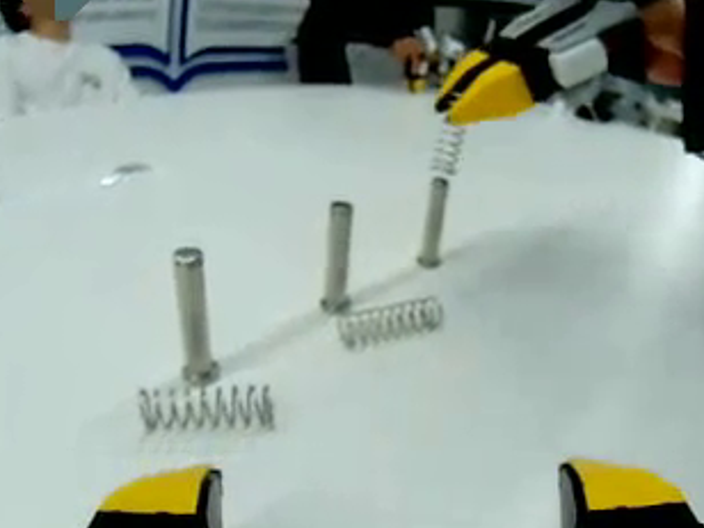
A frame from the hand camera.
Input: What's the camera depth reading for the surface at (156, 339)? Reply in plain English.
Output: Relative to the camera, the surface at (156, 339) sits at a depth of 218 millimetres.
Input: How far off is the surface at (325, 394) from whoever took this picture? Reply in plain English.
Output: The surface at (325, 394) appears at a camera distance of 197 millimetres.
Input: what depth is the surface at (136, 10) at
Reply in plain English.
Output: In camera coordinates, the surface at (136, 10) has a depth of 1821 millimetres.
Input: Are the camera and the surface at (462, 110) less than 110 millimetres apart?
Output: No.
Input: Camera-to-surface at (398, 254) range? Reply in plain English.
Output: From the viewpoint of this photo, the surface at (398, 254) is 326 millimetres away.
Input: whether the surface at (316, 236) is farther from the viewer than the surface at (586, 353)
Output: Yes.
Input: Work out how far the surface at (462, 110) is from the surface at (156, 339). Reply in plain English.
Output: The 3D distance between the surface at (462, 110) and the surface at (156, 339) comes to 201 millimetres.
